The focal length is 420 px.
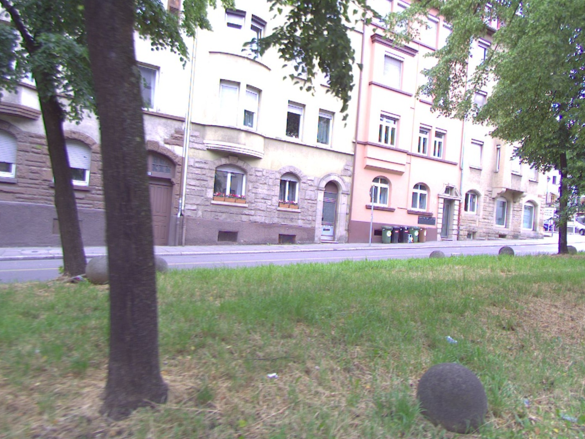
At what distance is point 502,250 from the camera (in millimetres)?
13471

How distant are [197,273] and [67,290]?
205 centimetres

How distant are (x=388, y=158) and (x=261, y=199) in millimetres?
8165

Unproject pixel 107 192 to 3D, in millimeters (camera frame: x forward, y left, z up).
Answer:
(2726, 1206, 171)

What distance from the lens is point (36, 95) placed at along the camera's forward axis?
6.27 meters

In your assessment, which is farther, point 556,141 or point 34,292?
point 556,141

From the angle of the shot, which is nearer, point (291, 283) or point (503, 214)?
point (291, 283)

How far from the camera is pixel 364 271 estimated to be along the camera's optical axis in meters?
8.04

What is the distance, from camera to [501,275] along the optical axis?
827cm

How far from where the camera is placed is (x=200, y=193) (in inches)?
720

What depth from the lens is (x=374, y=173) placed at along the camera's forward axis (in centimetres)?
2362

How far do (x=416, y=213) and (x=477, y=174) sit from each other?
20.5ft

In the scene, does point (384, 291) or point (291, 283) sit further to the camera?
point (291, 283)

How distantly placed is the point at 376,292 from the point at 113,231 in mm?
4316

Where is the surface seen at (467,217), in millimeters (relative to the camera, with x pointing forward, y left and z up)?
(27501, -11670, 142)

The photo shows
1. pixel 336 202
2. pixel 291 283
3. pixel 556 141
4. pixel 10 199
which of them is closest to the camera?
pixel 291 283

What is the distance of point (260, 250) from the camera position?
15.9 m

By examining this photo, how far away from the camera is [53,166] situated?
22.3ft

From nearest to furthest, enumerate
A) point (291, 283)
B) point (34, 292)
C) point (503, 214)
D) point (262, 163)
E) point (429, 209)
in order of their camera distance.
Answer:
point (34, 292) → point (291, 283) → point (262, 163) → point (429, 209) → point (503, 214)

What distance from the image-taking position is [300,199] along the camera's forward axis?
20.9 meters

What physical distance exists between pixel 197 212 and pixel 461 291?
13.9 metres

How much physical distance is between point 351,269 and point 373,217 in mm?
15659

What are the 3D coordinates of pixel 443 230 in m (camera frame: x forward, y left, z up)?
(26.87, -9.83, -0.68)
